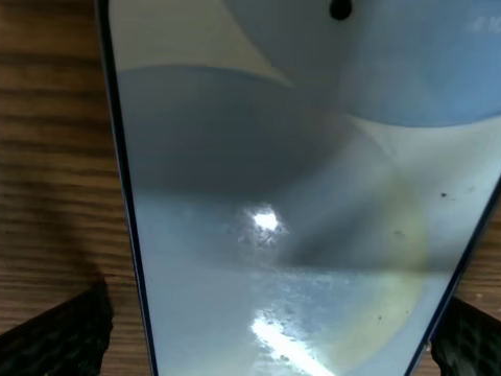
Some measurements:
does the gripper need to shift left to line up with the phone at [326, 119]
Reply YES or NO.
NO

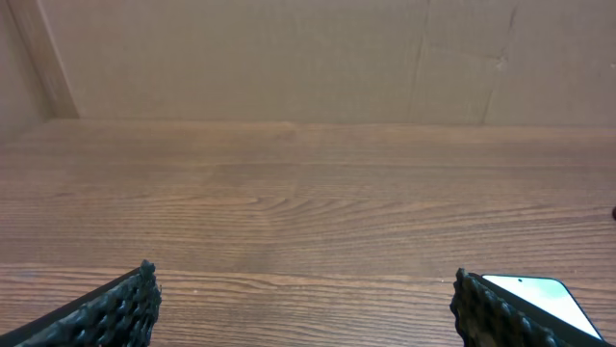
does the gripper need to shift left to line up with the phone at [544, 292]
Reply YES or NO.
NO

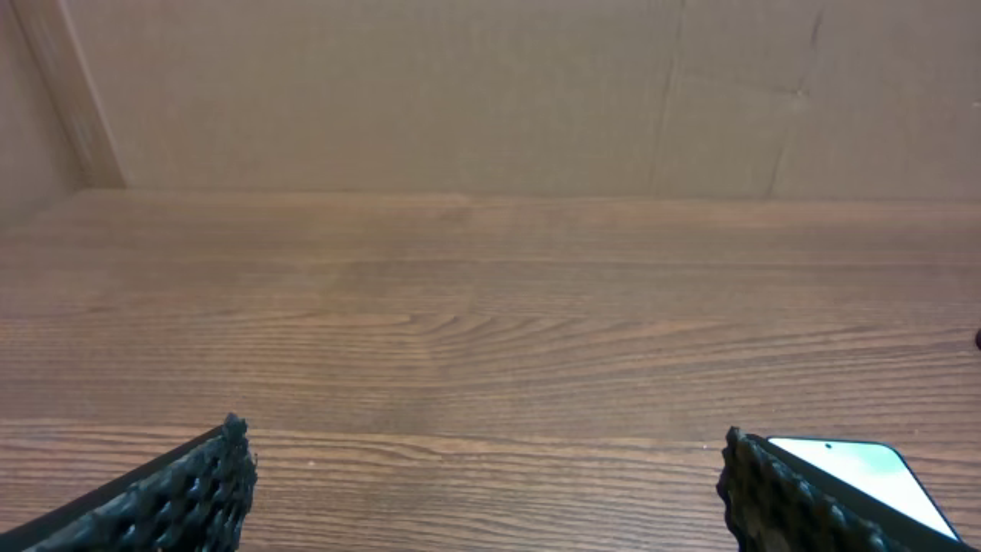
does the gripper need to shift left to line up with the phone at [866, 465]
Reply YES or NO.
NO

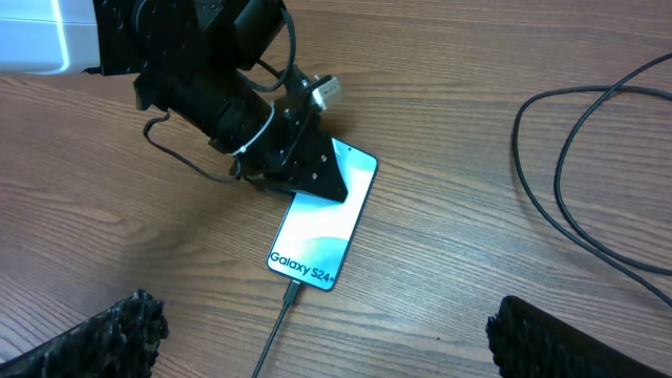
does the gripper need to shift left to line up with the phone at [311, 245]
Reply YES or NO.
YES

